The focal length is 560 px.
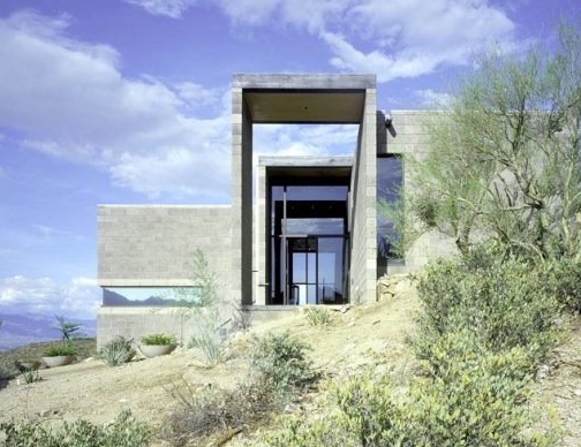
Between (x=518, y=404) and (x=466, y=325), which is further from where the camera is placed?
(x=466, y=325)

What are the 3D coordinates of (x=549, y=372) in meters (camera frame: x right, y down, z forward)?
(2.38, 1.38, 5.09)

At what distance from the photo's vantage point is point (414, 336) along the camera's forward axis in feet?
19.5

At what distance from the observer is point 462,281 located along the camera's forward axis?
18.3 ft

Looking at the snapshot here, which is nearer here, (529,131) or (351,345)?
(351,345)

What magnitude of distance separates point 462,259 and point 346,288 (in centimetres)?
1065

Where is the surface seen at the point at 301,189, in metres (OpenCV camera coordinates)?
(0.38, -1.17, 19.26)

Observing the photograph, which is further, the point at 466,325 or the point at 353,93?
the point at 353,93

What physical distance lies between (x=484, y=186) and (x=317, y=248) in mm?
10401

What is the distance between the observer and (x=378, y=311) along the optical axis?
1038 centimetres

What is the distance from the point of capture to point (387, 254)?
13.4 metres

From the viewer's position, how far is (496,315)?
16.1ft

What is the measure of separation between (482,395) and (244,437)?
7.41ft

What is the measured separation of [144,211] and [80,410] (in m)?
10.5

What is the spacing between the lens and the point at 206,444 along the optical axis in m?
4.53

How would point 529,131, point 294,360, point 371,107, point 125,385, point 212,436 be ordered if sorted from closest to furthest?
1. point 212,436
2. point 294,360
3. point 125,385
4. point 529,131
5. point 371,107

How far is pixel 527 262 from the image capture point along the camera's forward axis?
735 cm

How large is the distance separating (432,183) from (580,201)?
2.53 metres

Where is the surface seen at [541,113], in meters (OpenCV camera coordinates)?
(3.91, -1.71, 8.79)

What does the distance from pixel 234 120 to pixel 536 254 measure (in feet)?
23.8

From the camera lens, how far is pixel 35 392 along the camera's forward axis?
27.6 ft

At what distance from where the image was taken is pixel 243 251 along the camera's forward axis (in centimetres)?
1277

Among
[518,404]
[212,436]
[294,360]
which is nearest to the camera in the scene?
[518,404]
